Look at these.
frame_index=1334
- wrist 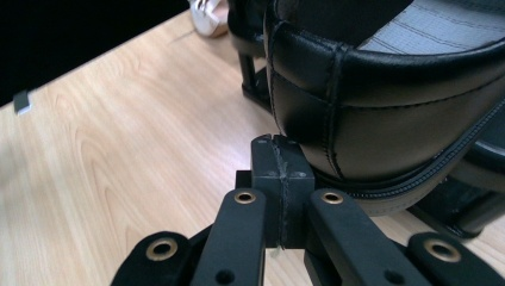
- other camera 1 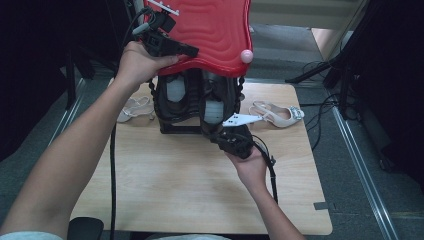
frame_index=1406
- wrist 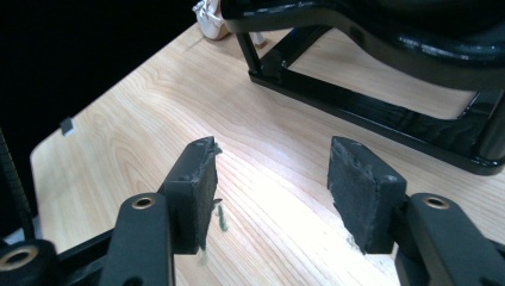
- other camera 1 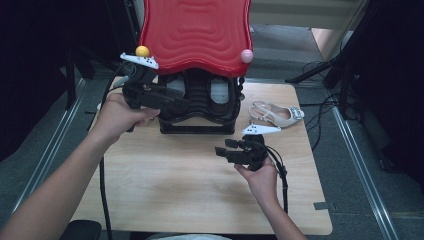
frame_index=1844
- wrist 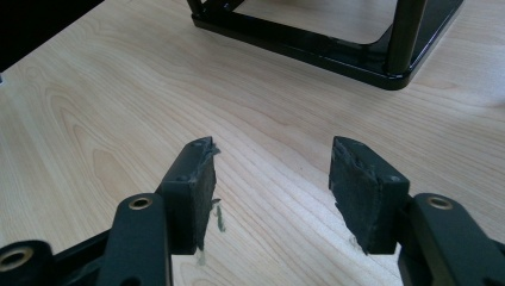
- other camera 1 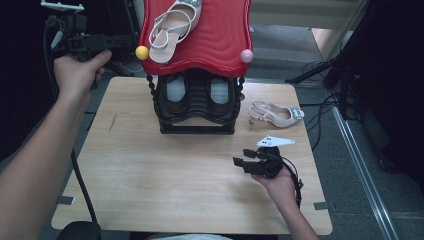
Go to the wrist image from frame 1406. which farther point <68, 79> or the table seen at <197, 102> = point <68, 79>
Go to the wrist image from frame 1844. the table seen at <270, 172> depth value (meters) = 0.19
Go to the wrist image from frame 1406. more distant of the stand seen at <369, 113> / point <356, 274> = stand seen at <369, 113>
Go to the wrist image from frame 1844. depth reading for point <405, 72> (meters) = 0.20
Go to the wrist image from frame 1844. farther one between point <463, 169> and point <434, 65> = point <434, 65>
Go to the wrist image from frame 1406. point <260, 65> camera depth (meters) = 0.33
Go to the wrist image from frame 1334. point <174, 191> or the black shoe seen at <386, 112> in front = black shoe seen at <386, 112>
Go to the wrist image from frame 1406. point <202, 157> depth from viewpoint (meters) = 0.08
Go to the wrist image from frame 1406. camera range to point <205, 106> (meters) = 0.35
